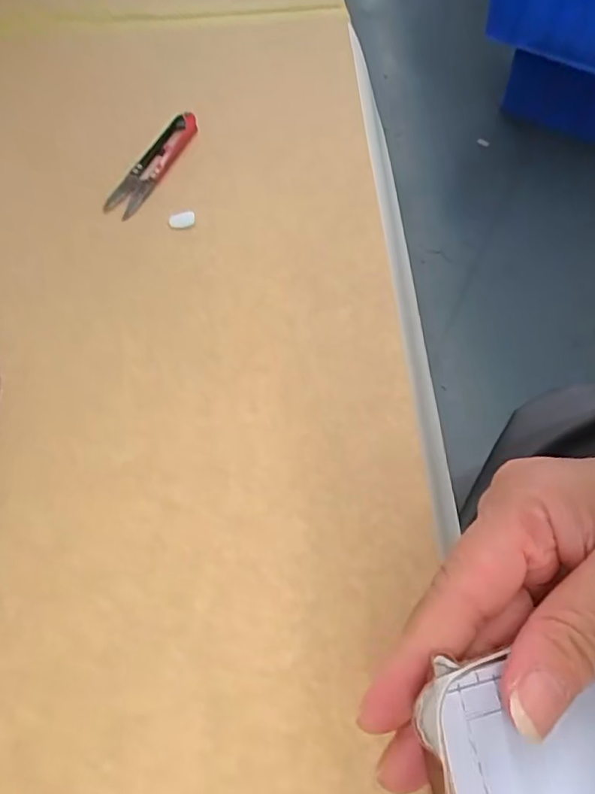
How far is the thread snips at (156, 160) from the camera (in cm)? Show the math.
Edge pixels: (188, 112), (108, 213)
Actual size ≈ 9.4 cm
Size in pixels = √((188 - 108)² + (213 - 112)²) = 129 px
Focal length ≈ 560 px
Distance from the camera = focal length · actual size / size in pixels = 560 · 9.4 / 129 = 40.8 cm
